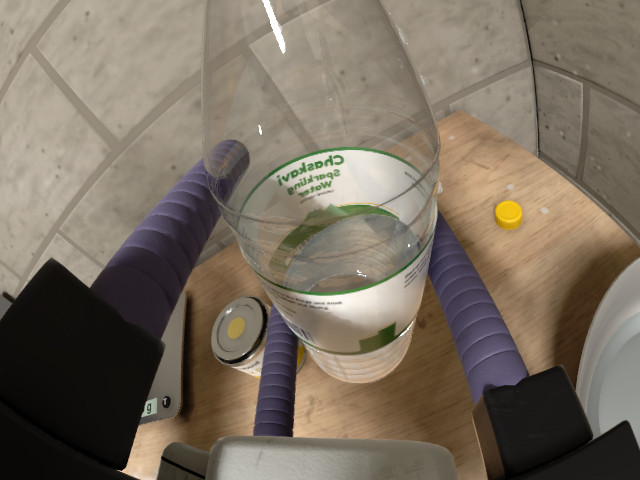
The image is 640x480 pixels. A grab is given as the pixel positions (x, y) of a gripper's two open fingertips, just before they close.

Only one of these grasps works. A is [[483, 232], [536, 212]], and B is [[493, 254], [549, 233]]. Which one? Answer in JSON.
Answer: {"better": "A", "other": "misses"}

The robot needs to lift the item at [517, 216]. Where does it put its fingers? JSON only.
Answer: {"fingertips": [[485, 217], [532, 218]]}

